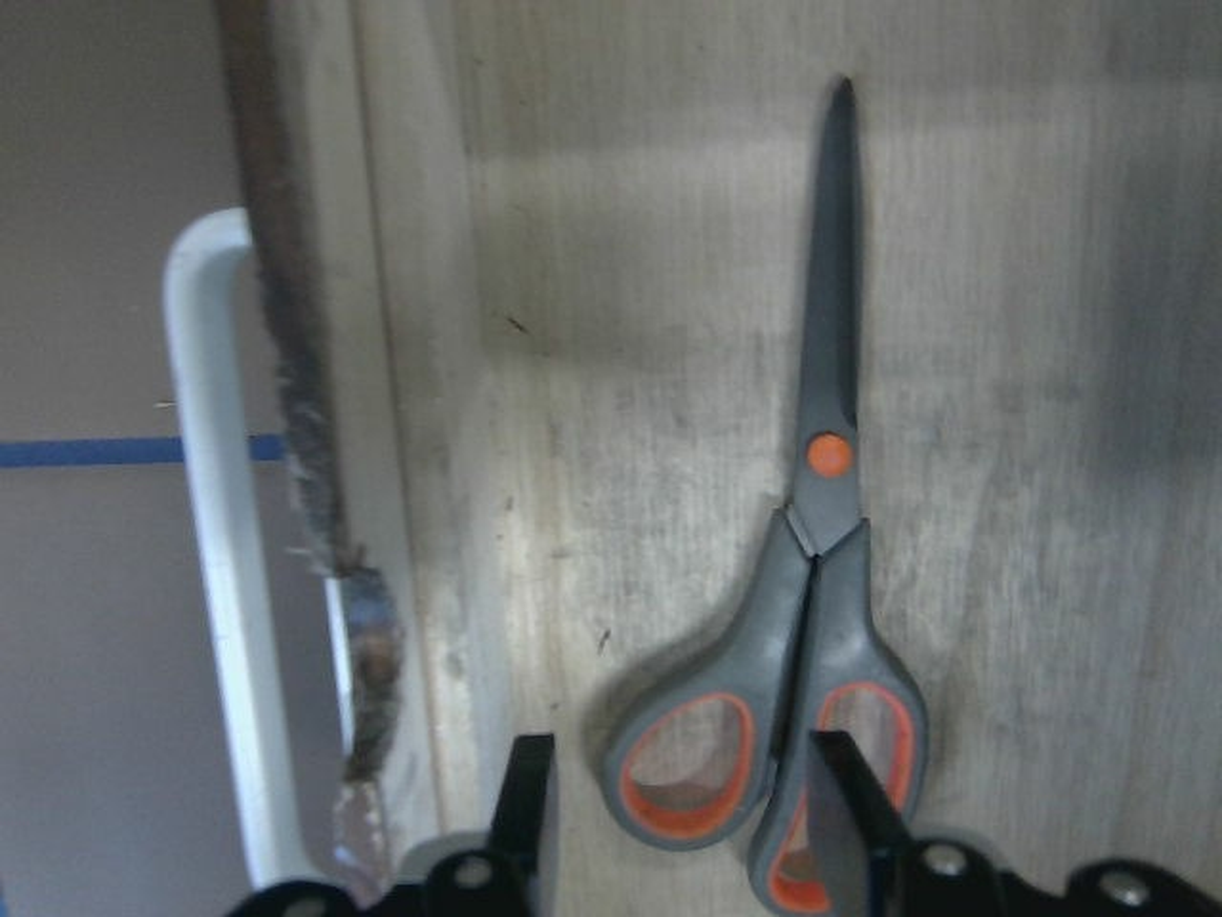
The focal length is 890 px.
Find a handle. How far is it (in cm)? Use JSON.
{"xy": [854, 686], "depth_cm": 21.8}
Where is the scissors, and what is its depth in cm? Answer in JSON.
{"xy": [711, 744], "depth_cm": 22.8}
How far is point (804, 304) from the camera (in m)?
0.201
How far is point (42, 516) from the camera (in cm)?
34.0
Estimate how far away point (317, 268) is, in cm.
14.6
